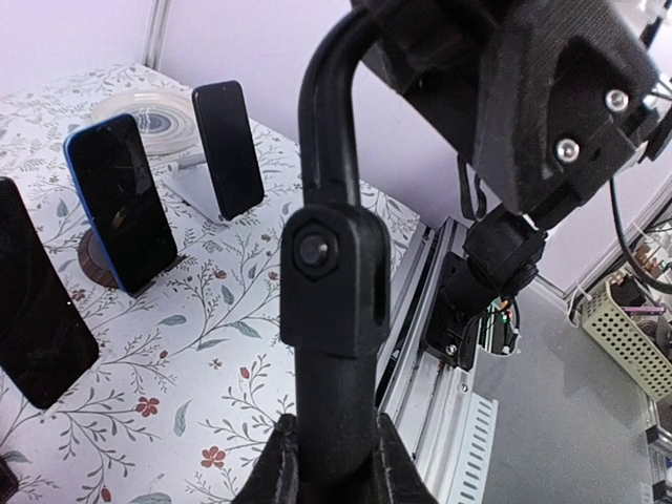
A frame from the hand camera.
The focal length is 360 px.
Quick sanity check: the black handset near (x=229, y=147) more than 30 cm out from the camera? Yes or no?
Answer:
Yes.
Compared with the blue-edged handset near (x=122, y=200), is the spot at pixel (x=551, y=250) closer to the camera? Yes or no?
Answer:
No.
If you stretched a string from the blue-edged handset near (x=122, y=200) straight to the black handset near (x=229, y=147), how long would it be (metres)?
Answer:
0.139 m.
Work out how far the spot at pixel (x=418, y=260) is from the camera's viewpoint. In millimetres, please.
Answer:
500 mm.
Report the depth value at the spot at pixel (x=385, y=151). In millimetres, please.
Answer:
599 mm.
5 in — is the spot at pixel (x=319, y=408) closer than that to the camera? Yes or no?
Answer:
Yes.
